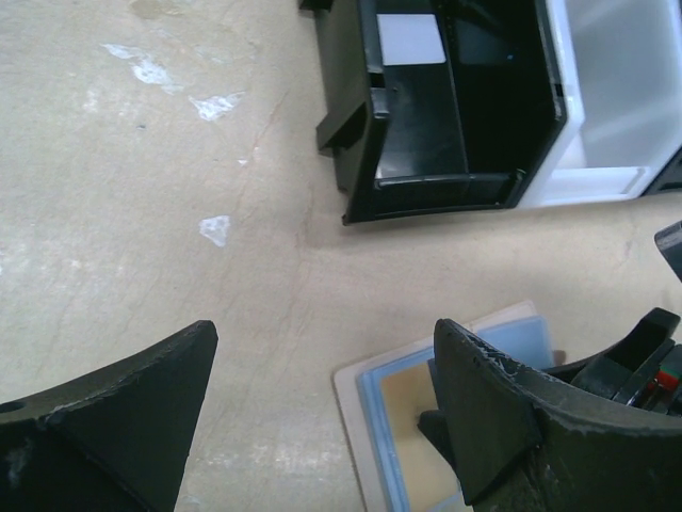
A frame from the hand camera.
Operator: Determine the distance from the pale card at pixel column 410, row 41 to the card holder at pixel column 424, row 117. I need it in inches.
Robot: 2.1 in
Operator: Determine the distance from the spot at pixel column 375, row 371 to the spot at pixel column 241, row 372. I need it in inches.
Robot: 3.2 in
Operator: What's the distance from my viewpoint to the pale card at pixel column 410, row 41? I need it in inches.
Robot: 11.1 in
Operator: distance from camera to the spot at pixel column 130, row 434? I need it in inches.
Robot: 3.4 in
Operator: Of the two, the card holder at pixel column 424, row 117 and the spot at pixel column 241, row 372, which is closest to the camera?
Robot: the spot at pixel column 241, row 372
Operator: Work out how far the spot at pixel column 291, row 86 is from the camera's viewpoint. I need it in inches.
Robot: 9.9 in
